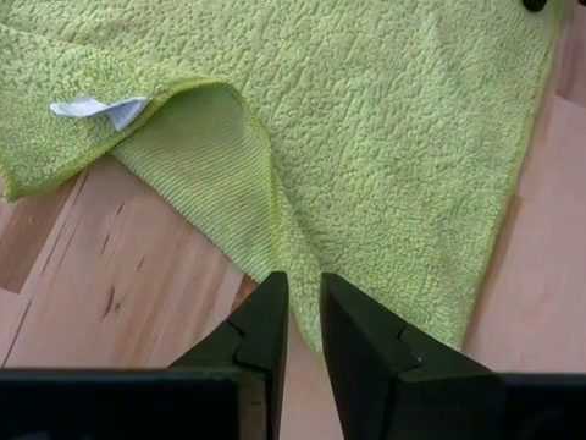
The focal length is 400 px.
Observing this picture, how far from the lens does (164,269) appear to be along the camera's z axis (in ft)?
0.556

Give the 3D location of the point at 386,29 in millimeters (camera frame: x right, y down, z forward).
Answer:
(49, -101, 212)

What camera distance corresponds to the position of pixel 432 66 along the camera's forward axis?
0.211 meters

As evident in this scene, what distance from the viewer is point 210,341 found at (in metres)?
0.066

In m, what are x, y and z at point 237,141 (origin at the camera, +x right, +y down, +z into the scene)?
(-0.026, -0.036, 0.182)

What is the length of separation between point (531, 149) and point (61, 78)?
23.3 cm

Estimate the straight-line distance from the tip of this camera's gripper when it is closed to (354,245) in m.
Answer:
0.077

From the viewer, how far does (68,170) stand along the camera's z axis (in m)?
0.164

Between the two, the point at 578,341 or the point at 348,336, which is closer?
the point at 348,336

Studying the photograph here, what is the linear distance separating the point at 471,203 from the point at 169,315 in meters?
0.153

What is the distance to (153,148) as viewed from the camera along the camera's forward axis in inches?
6.89

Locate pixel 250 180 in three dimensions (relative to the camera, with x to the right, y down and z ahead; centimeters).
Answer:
(-1.9, -1.8, 17.9)

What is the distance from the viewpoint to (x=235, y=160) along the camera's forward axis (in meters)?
0.180

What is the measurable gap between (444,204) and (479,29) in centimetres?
10.7

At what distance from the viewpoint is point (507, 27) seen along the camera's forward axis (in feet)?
0.746

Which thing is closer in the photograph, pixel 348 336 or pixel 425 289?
pixel 348 336

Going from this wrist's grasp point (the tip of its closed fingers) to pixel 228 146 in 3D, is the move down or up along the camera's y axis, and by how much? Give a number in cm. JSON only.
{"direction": "up", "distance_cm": 5.4}

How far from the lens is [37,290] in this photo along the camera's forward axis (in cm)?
15.9

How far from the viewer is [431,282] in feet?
0.604

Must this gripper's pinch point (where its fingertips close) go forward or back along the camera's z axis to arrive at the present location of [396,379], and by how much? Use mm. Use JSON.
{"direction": "back", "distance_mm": 50}

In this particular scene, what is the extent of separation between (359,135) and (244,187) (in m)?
0.063

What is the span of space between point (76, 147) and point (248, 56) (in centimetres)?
9.1

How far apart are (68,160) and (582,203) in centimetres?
25.2

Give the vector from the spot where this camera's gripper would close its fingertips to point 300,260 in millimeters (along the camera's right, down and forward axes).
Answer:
(-2, -2, 63)
